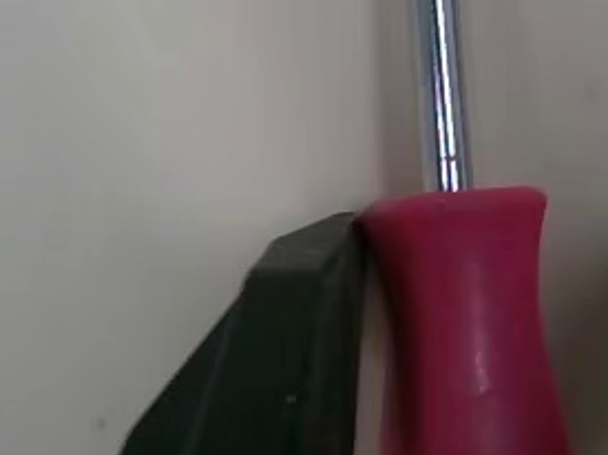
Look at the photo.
- distance from camera to the screwdriver at (467, 356): 8.4 centimetres.
- point (292, 334) distance from viewpoint: 7.1 centimetres.
- point (361, 228) depth value: 9.3 centimetres.
- depth reading for point (211, 129): 10.2 centimetres.
- range to point (350, 49): 10.1 centimetres.
- depth at point (118, 241): 10.2 centimetres.
- camera-to-point (261, 140) distance: 10.2 centimetres.
